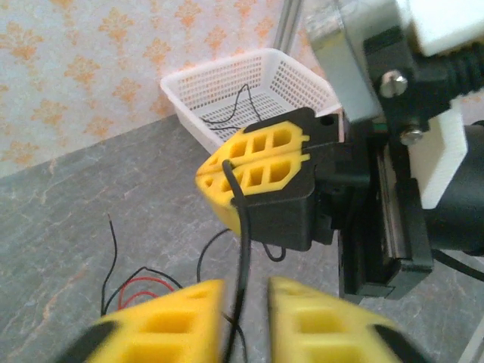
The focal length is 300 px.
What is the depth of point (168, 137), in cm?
65.6
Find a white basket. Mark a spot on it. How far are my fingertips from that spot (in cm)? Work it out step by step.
Where the fingertips would meet: at (242, 292), depth: about 9.4 cm
White basket: at (202, 91), depth: about 69.5 cm
Ahead = object depth - fingertip depth = 69.5 - 9.4 = 60.1 cm
Right of the fingertips: about -8.6 cm
Down from the fingertips: about -24.8 cm
Total distance = sqrt(ahead^2 + right^2 + down^2) = sqrt(60.1^2 + (-8.6)^2 + (-24.8)^2) = 65.6 cm
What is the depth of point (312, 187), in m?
0.116
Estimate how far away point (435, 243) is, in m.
0.122
